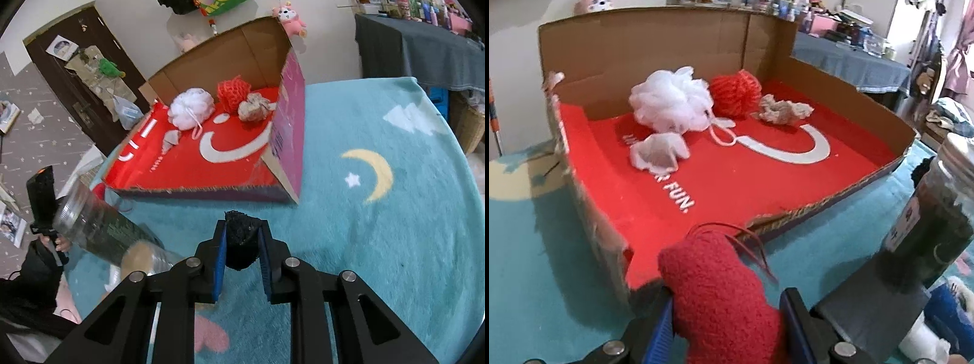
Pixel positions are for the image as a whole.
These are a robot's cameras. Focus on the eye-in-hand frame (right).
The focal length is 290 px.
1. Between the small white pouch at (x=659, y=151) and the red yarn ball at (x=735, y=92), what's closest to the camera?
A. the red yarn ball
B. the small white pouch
B. the small white pouch
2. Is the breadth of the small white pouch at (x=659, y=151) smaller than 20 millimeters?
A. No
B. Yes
A. No
